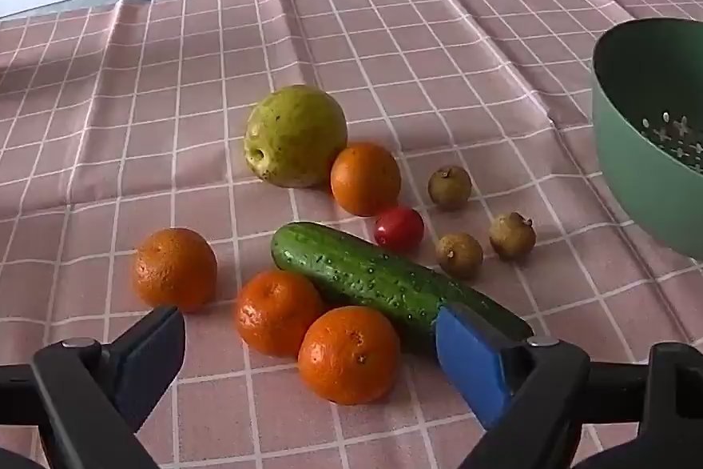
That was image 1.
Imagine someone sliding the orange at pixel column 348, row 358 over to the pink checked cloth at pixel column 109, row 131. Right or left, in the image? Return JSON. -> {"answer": "left"}
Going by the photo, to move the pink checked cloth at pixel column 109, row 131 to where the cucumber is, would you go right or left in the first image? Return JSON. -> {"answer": "right"}
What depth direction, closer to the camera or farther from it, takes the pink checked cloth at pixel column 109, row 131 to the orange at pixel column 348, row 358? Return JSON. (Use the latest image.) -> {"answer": "closer"}
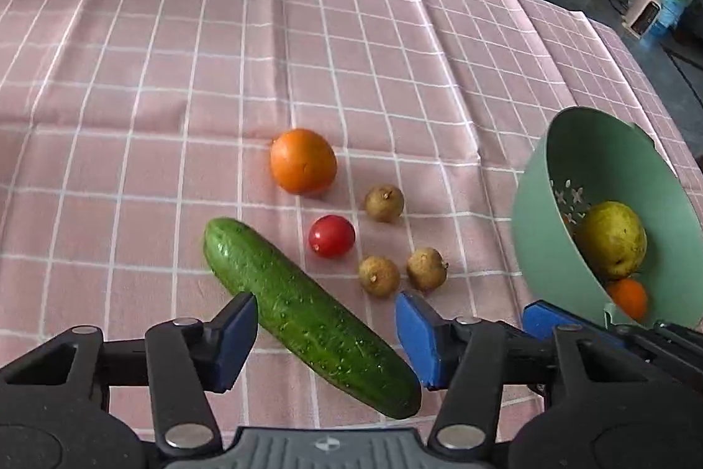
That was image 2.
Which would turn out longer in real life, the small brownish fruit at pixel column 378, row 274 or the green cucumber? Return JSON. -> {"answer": "green cucumber"}
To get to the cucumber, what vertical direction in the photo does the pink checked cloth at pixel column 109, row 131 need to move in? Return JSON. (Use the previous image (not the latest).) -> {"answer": "down"}
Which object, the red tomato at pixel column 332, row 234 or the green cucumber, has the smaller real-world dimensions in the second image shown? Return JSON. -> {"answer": "red tomato"}
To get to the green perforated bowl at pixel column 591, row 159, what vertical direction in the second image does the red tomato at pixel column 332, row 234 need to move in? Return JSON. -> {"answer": "up"}
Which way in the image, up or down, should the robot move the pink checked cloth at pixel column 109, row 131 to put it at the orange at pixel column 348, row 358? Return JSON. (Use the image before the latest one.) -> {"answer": "down"}
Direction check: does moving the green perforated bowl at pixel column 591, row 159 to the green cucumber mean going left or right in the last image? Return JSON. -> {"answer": "left"}
